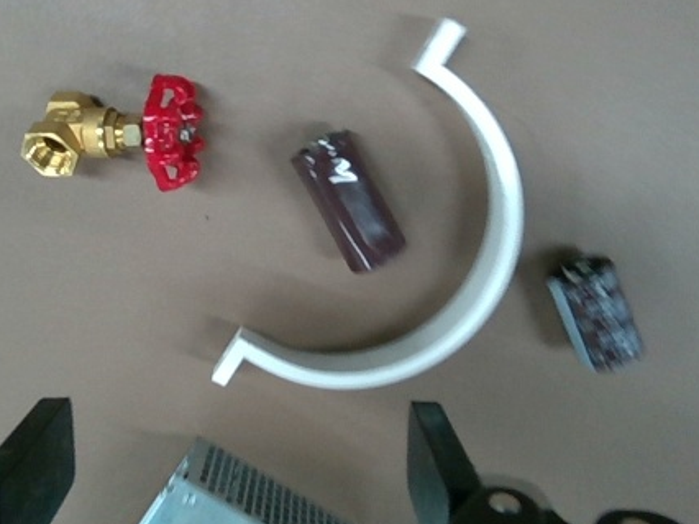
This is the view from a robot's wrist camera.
If the camera swivels sideways, in which direction, right or left, is the red-wheeled brass valve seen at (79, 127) lost before it is ever centred?
Right

If this image had been mistakenly mirrored left-to-right, on which side of the white arc bracket would the red-wheeled brass valve appear, left or right?
Right

